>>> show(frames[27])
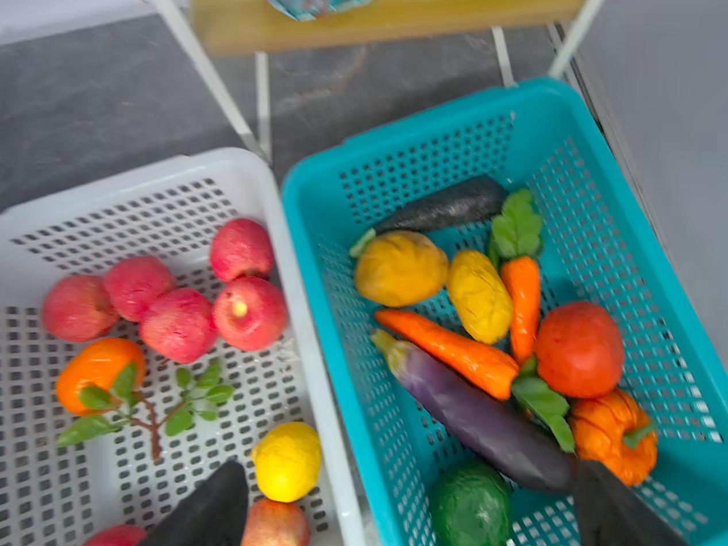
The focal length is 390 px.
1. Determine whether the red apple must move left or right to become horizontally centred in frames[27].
right
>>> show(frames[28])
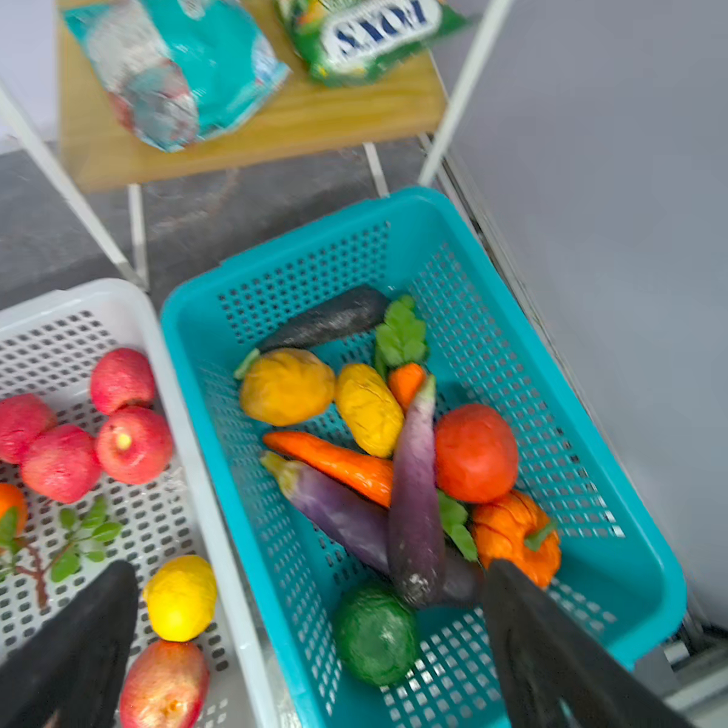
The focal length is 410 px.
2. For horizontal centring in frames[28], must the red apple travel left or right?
right
